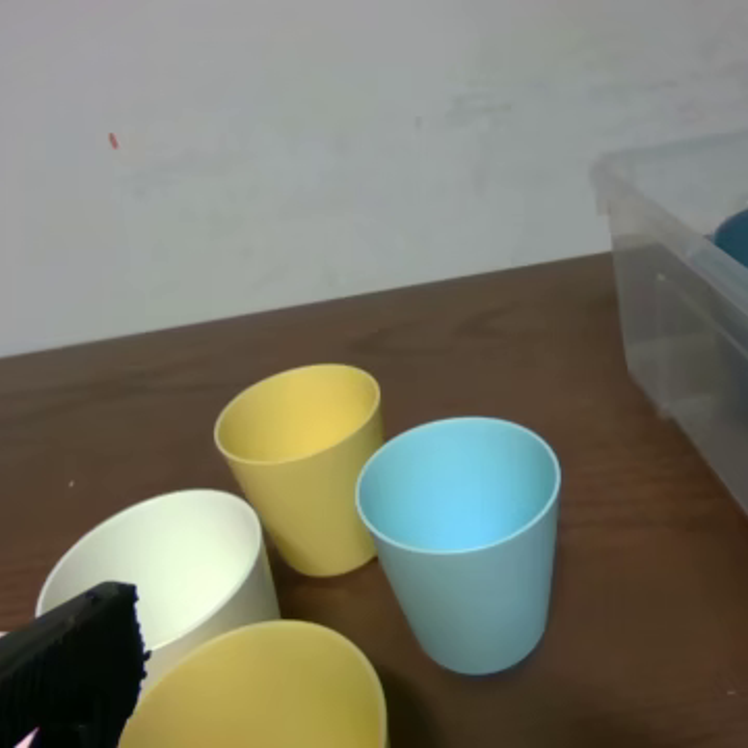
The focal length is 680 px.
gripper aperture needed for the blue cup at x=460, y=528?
~6.8 cm
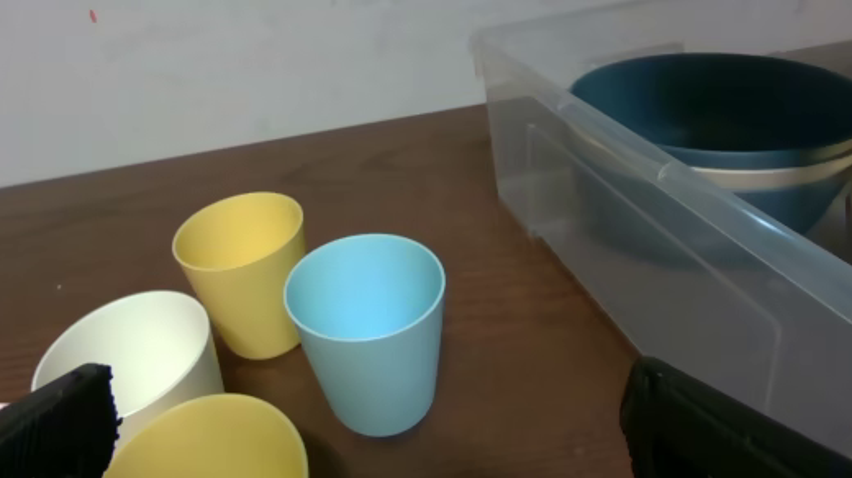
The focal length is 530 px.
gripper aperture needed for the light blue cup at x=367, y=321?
~6.6 cm
